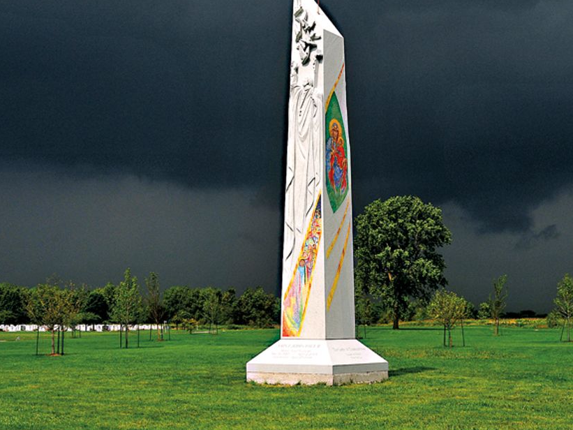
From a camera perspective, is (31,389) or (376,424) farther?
(31,389)

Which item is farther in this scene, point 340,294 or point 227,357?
point 227,357

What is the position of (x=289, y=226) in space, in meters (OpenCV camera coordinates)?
(0.09, 0.34, 20.71)

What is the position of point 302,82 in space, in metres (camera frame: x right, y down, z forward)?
(0.49, -3.99, 21.01)

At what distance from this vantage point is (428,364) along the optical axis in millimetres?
26661

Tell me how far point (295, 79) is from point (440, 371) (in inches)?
424

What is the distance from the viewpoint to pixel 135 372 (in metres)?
25.0

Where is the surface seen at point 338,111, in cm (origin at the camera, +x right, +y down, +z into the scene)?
(157, -311, 2090)

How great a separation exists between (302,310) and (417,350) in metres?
19.3

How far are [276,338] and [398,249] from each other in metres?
21.3

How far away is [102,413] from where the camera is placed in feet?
47.4

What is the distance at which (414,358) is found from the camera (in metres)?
30.6

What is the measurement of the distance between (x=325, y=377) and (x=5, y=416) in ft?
25.1

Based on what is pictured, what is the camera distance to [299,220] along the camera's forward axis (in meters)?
20.4

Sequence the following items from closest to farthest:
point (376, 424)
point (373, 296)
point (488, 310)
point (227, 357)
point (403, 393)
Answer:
1. point (376, 424)
2. point (403, 393)
3. point (227, 357)
4. point (488, 310)
5. point (373, 296)

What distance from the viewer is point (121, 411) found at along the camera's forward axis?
14692 mm

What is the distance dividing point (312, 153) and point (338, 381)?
21.2 ft

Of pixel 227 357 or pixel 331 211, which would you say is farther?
pixel 227 357

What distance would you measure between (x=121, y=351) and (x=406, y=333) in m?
31.5

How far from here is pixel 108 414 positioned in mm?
14311

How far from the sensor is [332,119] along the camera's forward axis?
2046 cm

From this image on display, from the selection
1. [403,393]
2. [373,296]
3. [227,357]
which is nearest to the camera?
[403,393]

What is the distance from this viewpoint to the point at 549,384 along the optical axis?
18955 mm
